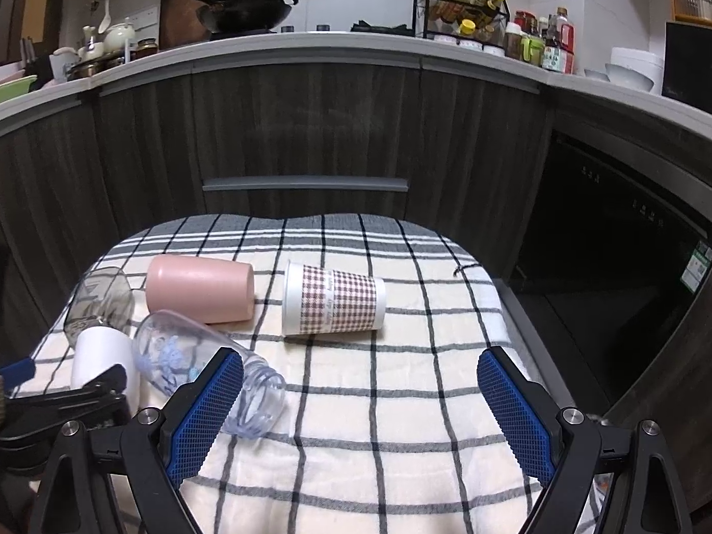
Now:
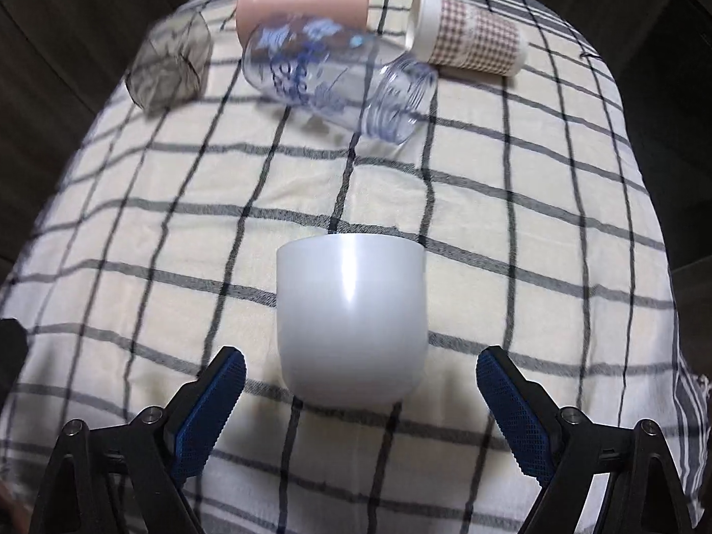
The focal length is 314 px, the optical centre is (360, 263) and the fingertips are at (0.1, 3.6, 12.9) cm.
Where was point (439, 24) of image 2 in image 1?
[300, 302]
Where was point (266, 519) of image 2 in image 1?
out of view
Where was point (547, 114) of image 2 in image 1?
[415, 355]
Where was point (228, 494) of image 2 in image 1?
out of view
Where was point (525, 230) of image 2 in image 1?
[394, 472]
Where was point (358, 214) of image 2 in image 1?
[242, 478]
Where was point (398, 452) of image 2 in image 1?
out of view
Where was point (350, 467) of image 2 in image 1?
out of view
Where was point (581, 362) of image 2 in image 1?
out of view
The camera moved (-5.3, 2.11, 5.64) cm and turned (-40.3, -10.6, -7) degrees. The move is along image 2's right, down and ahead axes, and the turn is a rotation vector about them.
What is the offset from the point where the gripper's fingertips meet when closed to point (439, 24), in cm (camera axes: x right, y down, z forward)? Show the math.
Match in image 1: (300, 302)
Lens distortion: too large to triangulate
Depth by eye ≈ 17.4 cm
Right of the camera ≈ 5.7 cm
Down from the camera ≈ -17.4 cm
From the fingertips = (right, down, depth) − fingertips = (5.7, -17.4, 17.4) − (0.1, 3.6, 12.9) = (5.6, -21.0, 4.5) cm
Between the fingers? no
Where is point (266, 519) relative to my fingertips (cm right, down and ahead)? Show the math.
Match in image 1: out of view, so can't triangulate
Depth by eye ≈ 14.1 cm
Right of the camera ≈ -5.9 cm
Down from the camera ≈ 16.0 cm
From the fingertips = (right, down, depth) − fingertips = (-5.9, 16.0, 14.1) − (0.1, 3.6, 12.9) = (-6.0, 12.4, 1.2) cm
Between the fingers? no
